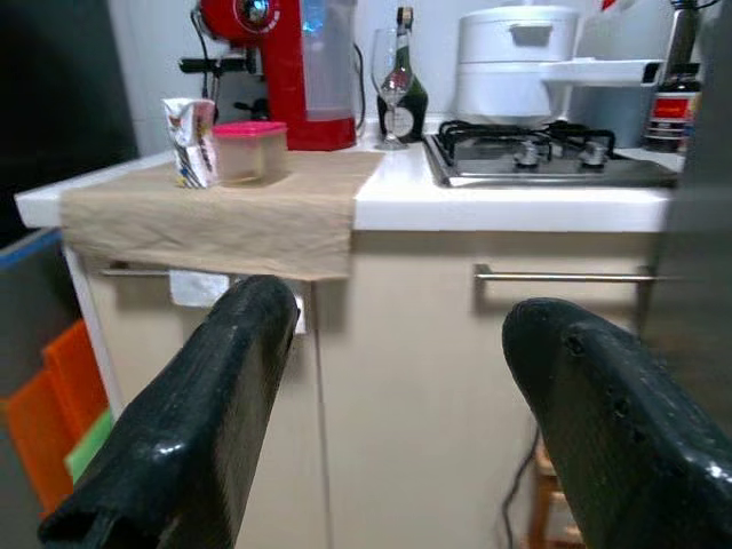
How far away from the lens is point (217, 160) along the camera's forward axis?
54.1 centimetres

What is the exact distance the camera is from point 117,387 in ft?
2.150

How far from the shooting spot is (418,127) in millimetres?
921

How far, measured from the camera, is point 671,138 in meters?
0.795

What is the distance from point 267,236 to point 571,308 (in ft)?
1.481

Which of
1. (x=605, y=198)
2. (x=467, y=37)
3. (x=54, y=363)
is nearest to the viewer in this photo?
(x=605, y=198)

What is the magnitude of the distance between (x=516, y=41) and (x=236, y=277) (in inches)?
22.74

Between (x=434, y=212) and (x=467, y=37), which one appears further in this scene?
(x=467, y=37)

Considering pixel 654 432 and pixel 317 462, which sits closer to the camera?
pixel 654 432

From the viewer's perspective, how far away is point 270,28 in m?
0.760

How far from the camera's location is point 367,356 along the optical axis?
0.598m

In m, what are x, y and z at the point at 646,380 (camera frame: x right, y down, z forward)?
(0.040, 0.015, 0.065)

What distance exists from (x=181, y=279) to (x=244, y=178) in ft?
0.452

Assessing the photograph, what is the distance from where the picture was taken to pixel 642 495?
0.198 ft

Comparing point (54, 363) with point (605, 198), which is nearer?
point (605, 198)

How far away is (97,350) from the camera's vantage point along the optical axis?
0.624m

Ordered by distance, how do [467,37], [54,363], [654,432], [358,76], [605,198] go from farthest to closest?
[358,76] → [467,37] → [54,363] → [605,198] → [654,432]

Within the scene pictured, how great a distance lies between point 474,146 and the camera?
74.6 centimetres

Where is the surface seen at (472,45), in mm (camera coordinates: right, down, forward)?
(184, -378, 771)

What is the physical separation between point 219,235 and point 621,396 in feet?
1.634

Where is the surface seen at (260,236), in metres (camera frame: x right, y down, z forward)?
(-0.113, -0.039, 0.512)

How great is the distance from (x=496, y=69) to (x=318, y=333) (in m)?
0.523

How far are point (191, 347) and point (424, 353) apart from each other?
1.761ft
